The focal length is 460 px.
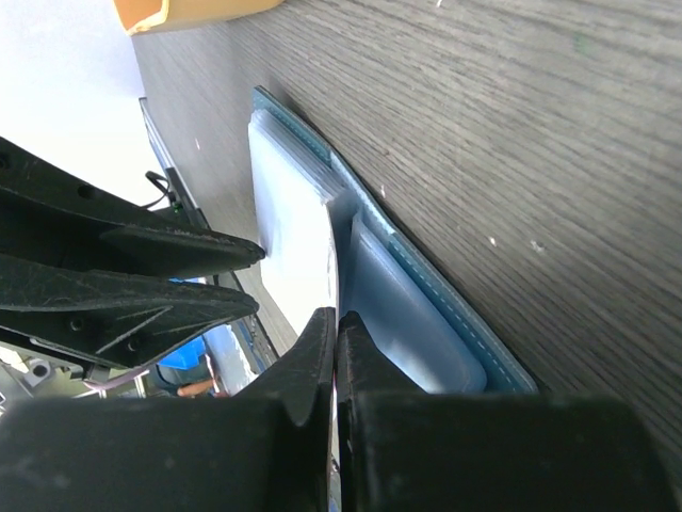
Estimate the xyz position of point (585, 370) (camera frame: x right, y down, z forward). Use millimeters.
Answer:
(48, 22, 88)

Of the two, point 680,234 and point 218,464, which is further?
point 680,234

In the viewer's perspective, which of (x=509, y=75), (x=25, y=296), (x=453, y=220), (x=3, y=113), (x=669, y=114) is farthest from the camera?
(x=3, y=113)

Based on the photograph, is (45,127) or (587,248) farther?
(45,127)

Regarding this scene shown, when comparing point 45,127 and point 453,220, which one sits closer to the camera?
point 453,220

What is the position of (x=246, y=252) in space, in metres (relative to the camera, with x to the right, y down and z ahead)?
(-0.043, -0.002, 0.213)

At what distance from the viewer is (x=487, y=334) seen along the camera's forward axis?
0.357 feet

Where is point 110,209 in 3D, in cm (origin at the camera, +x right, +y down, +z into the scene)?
(-10.2, -2.0, 20.4)

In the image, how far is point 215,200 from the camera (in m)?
0.399

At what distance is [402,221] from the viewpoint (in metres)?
0.133

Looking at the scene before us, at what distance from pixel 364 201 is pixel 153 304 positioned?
0.110 m

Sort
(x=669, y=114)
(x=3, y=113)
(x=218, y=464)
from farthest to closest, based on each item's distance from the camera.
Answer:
(x=3, y=113) → (x=669, y=114) → (x=218, y=464)

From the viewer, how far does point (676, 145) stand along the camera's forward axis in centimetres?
6.2

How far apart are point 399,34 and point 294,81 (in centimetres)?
7.1

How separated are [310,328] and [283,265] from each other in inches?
3.19

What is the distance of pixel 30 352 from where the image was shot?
20.6cm

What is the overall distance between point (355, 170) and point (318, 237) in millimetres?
26

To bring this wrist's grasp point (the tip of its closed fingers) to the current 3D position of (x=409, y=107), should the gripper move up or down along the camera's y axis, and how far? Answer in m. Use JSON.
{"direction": "up", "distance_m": 0.057}

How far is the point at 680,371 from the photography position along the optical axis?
0.233 feet

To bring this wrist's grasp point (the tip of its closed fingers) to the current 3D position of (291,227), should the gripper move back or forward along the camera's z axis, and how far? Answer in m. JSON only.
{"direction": "forward", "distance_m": 0.030}

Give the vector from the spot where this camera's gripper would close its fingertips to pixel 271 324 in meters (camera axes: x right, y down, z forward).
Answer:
(-0.050, 0.031, 0.195)

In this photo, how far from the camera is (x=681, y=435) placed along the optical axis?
0.243 feet

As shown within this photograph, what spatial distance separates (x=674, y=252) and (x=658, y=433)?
0.110 feet

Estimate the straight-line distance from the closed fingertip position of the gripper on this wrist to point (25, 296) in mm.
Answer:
120

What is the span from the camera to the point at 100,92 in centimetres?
69.7

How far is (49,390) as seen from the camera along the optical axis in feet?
3.006

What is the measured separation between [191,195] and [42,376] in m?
0.646
